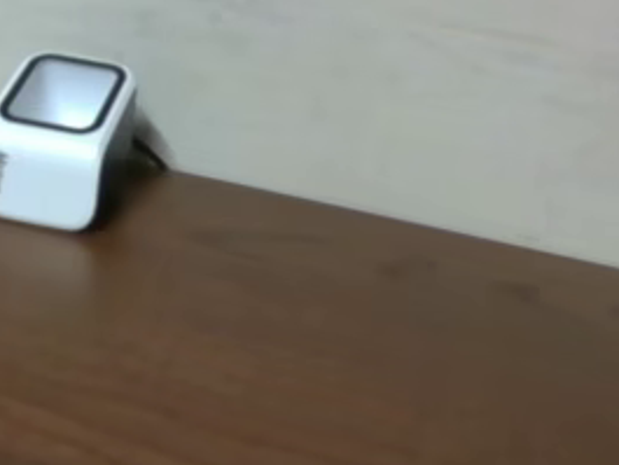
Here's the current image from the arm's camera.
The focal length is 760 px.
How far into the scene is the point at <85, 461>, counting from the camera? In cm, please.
about 32.4 cm
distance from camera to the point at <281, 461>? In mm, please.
about 351 mm
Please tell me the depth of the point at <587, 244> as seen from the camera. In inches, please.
about 24.3 in
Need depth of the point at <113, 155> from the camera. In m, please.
about 0.529 m
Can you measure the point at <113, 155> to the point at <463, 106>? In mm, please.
about 262 mm
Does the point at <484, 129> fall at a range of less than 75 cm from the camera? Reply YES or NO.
YES
